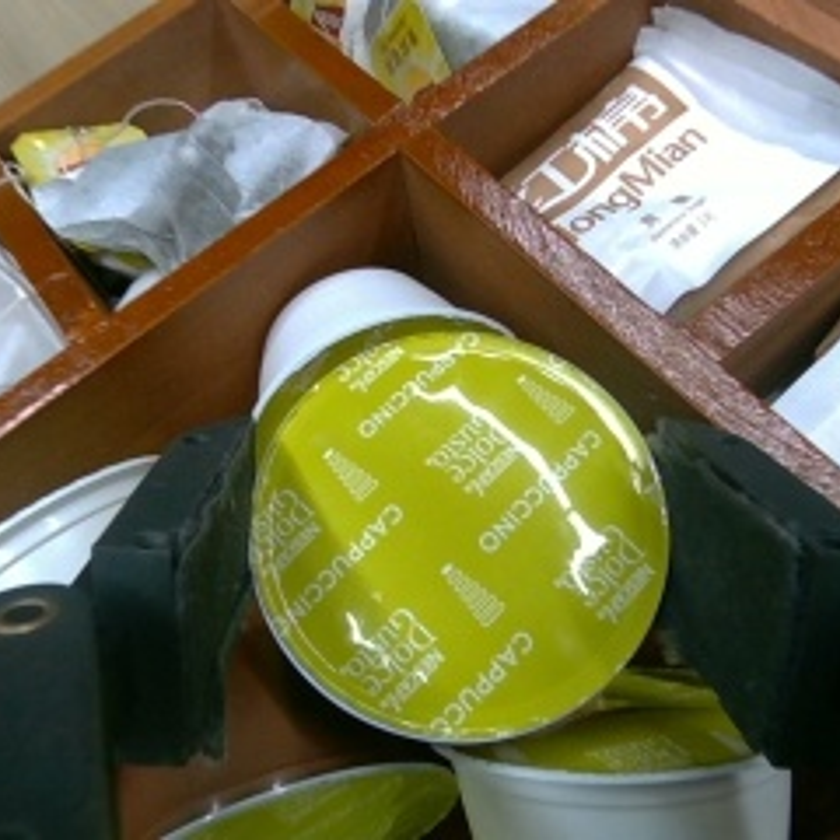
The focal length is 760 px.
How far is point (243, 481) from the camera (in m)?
0.087
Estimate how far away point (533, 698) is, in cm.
9.1
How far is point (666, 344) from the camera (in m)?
0.107
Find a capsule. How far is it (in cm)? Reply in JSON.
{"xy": [456, 533], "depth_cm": 8.4}
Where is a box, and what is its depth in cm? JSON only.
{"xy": [519, 225], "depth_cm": 11.9}
